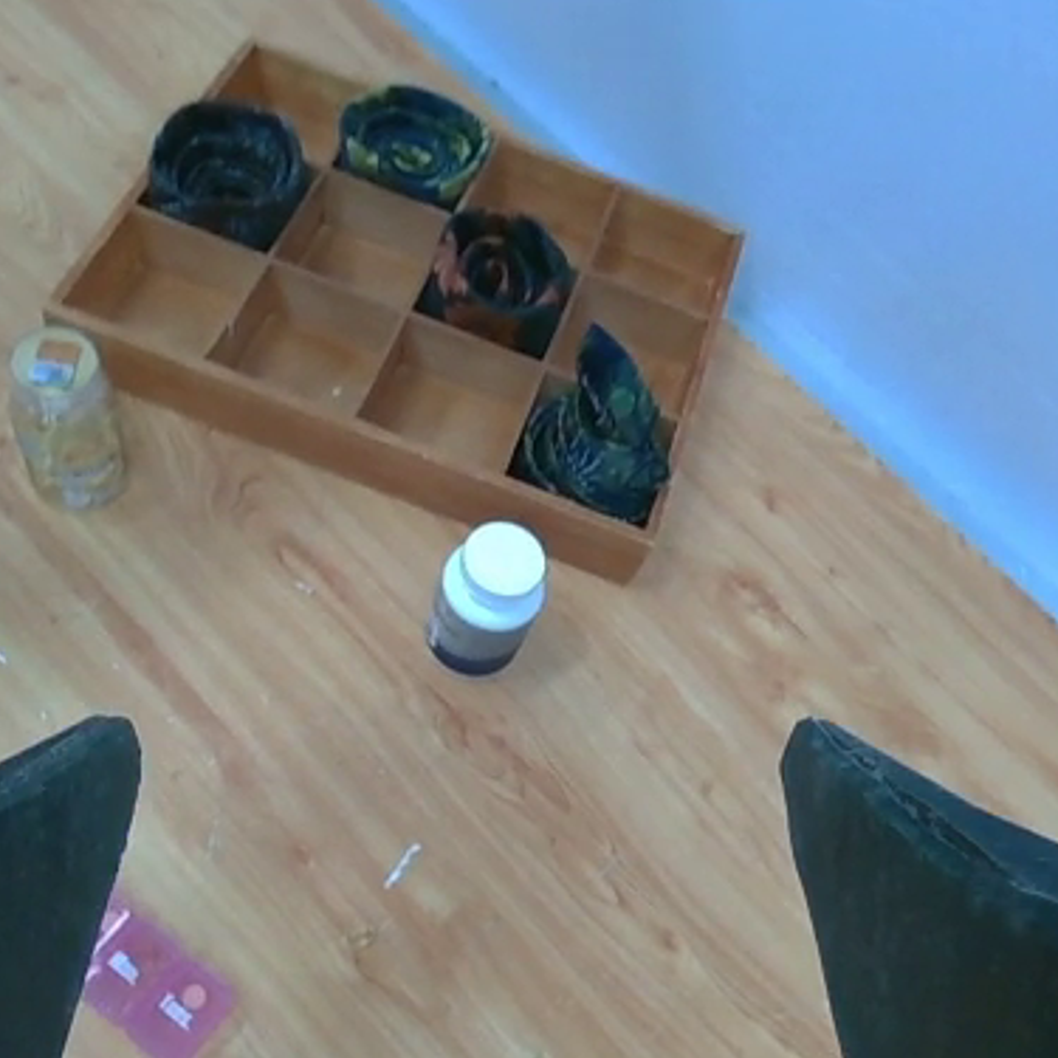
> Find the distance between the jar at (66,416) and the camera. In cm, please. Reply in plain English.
The jar at (66,416) sits 51 cm from the camera.
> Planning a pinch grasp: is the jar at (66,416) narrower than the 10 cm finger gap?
yes
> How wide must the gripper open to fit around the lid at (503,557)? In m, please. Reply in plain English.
Side to side, the width of the lid at (503,557) is about 0.04 m.
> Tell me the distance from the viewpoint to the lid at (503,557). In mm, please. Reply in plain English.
The camera sees the lid at (503,557) at a depth of 513 mm.
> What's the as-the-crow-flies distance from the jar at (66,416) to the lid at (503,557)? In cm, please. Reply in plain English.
The lid at (503,557) lies at a distance from the jar at (66,416) of about 22 cm.
